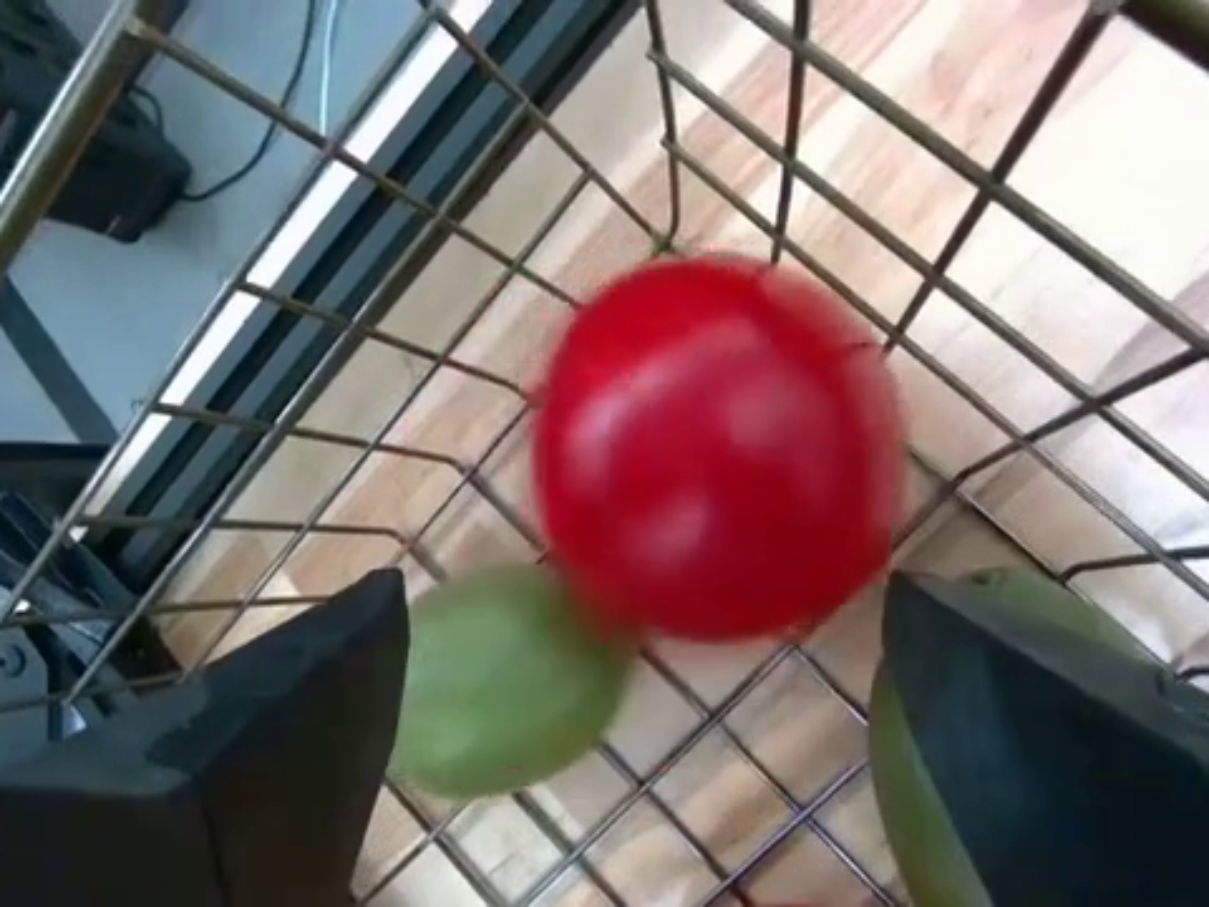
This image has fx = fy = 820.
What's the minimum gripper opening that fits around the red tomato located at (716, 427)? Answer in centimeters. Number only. 5.9
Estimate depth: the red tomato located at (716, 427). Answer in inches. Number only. 4.7
